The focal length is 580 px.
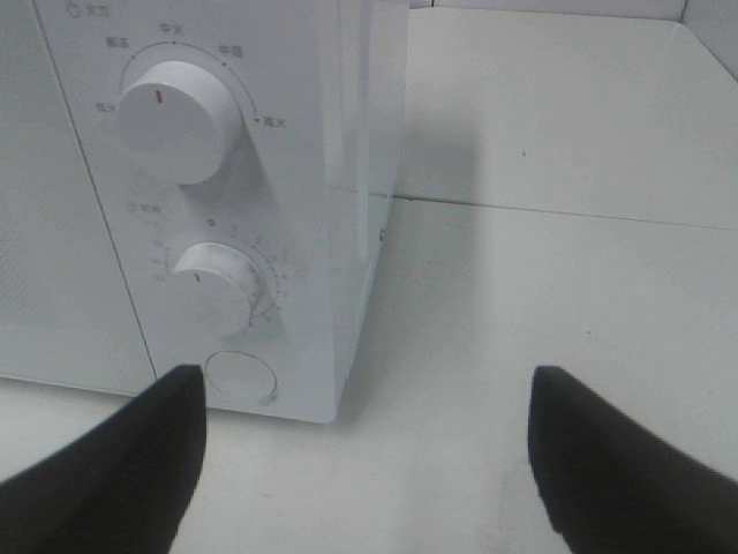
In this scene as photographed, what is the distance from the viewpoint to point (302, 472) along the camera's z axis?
0.293m

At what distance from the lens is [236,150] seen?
0.206 meters

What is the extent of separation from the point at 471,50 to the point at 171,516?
80.1cm

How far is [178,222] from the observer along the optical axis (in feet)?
0.756

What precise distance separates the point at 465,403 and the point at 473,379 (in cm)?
2.0

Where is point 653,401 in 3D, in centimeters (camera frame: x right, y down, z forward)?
(16.4, 8.4, 33.6)

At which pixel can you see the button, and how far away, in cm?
(243, 379), 28.4 cm

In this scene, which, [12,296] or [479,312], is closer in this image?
[12,296]

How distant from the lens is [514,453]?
306mm

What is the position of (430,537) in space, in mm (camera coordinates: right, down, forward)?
(28, 131, 269)

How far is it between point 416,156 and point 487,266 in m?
0.174

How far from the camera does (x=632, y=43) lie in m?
0.847

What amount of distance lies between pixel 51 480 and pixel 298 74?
14.4 centimetres

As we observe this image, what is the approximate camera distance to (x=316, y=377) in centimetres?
27.6

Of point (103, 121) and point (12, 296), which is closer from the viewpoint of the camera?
point (103, 121)

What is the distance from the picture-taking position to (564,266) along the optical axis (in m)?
0.433

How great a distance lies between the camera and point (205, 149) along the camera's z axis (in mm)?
189

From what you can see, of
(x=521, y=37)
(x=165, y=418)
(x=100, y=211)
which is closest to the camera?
(x=165, y=418)
